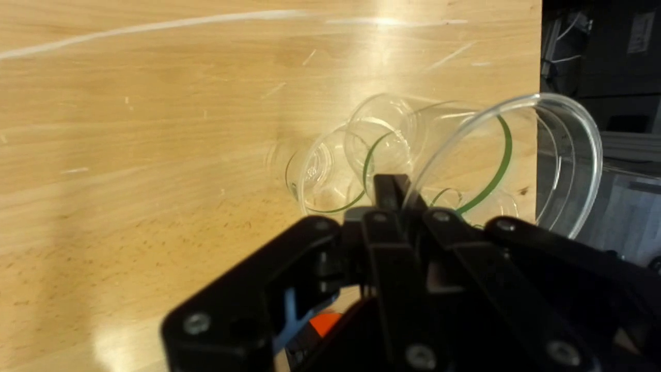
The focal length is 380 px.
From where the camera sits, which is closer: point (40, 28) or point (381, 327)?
point (381, 327)

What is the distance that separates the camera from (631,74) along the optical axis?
6.053 feet

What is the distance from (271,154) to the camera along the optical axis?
356 millimetres

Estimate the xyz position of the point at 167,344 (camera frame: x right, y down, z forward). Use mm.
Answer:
(-33, 31, 76)

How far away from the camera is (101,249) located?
30.7cm

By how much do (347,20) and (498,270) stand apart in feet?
1.09

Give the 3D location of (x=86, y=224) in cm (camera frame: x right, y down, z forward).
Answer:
(-19.4, 2.9, 30.0)

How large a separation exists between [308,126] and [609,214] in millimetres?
3324

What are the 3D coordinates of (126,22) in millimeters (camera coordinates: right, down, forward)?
(-159, -127, 293)

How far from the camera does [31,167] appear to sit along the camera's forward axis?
28.0cm

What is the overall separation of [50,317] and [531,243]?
348mm

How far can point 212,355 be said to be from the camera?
0.259ft

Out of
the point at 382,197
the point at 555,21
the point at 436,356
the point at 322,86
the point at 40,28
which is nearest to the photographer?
the point at 436,356

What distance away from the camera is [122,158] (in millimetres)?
304

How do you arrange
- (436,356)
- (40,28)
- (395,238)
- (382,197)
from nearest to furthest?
(436,356) → (395,238) → (382,197) → (40,28)

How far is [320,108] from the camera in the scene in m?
0.37

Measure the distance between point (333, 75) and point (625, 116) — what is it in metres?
2.06

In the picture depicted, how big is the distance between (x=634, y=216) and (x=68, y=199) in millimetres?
3809

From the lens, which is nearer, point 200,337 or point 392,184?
point 200,337

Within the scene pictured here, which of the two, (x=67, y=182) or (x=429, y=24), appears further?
(x=429, y=24)

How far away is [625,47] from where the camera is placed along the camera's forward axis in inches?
74.59

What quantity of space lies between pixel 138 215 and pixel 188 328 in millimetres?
269

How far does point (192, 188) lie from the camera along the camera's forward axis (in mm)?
330
